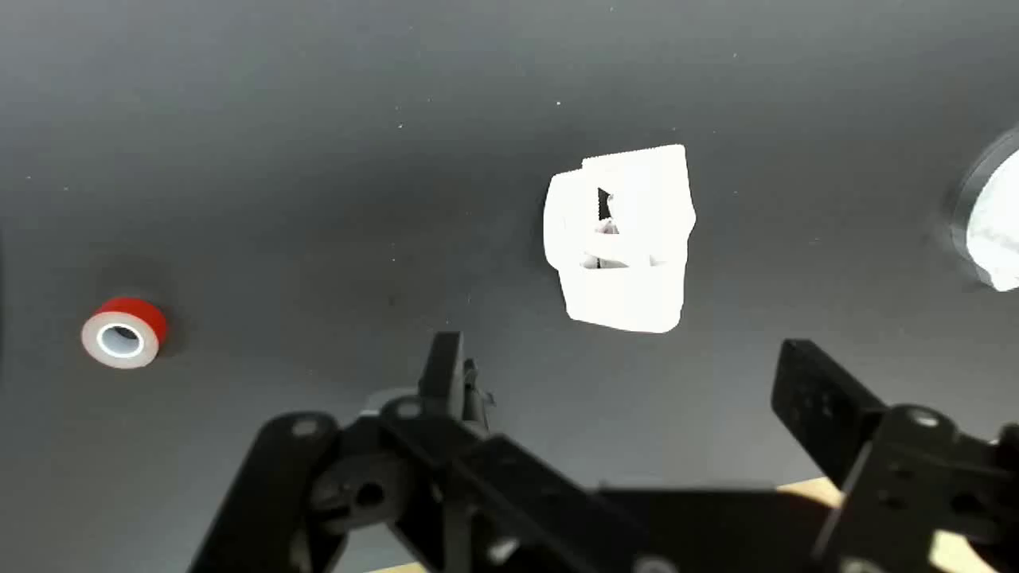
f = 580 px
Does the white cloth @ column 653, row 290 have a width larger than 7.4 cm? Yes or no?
yes

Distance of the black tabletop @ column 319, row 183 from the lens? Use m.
Around 0.447 m.

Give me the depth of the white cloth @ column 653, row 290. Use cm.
45.8 cm, roughly.

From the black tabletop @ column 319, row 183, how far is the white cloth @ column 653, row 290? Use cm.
About 27.1 cm apart.

